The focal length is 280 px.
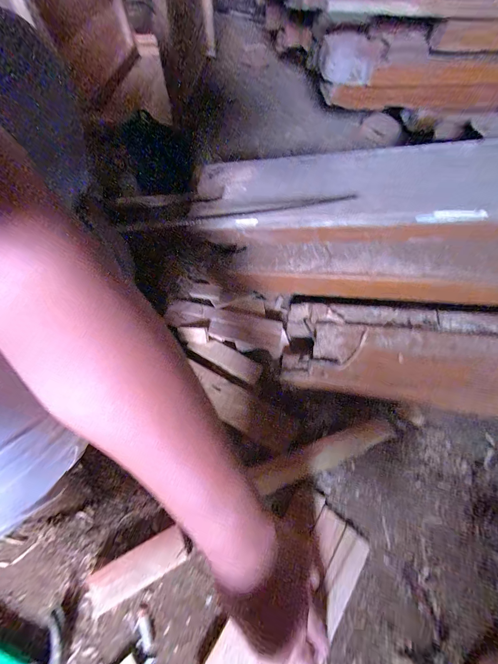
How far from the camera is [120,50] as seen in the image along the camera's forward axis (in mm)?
633

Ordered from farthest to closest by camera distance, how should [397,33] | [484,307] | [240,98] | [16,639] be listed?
[240,98], [397,33], [484,307], [16,639]

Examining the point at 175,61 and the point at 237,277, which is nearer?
the point at 237,277

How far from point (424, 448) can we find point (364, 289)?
0.243 m

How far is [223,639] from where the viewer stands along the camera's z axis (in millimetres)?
289

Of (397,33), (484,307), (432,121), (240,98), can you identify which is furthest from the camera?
(240,98)

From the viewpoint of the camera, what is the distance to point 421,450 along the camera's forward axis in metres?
0.393

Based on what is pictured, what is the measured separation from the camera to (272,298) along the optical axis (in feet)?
1.614

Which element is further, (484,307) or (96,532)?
(484,307)

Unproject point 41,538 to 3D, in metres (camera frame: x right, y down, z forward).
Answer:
(-0.246, 0.244, 0.327)

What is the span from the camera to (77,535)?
32.9 cm

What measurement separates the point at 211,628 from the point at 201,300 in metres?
0.422

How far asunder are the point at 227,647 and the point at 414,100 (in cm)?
90.4

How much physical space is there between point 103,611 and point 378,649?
11.72 inches

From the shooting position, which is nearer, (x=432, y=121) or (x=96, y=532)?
(x=96, y=532)

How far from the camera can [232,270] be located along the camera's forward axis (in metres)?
0.472

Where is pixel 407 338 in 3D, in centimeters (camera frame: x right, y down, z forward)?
(21.6, 0.9, 37.7)

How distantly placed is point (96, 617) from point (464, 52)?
915 millimetres

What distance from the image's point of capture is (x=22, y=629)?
285 millimetres

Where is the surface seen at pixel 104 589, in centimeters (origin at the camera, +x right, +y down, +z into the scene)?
(-15.4, 27.4, 29.4)

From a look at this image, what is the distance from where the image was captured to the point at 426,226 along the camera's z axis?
0.330m

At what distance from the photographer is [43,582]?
308mm

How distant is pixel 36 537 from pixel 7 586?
4.6 centimetres
